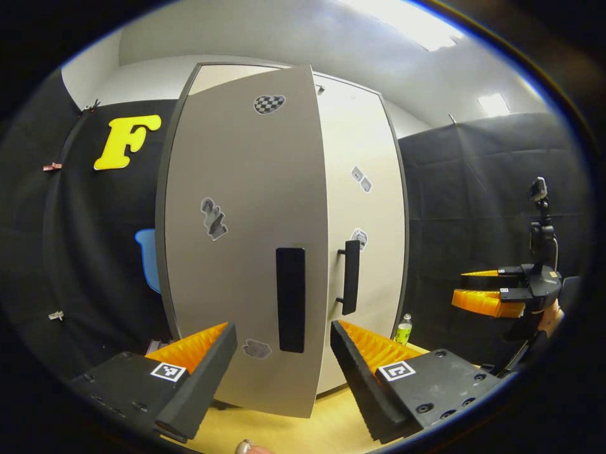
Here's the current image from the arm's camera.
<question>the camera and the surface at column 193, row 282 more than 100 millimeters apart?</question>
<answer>yes</answer>
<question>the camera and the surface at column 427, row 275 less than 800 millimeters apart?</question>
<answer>no</answer>
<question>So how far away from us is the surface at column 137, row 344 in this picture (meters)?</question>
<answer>0.562</answer>
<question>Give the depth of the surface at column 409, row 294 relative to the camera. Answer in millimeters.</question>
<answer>1182</answer>
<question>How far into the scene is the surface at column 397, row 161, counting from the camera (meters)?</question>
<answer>0.464</answer>
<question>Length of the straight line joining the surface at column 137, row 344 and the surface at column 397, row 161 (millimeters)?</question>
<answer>1341</answer>
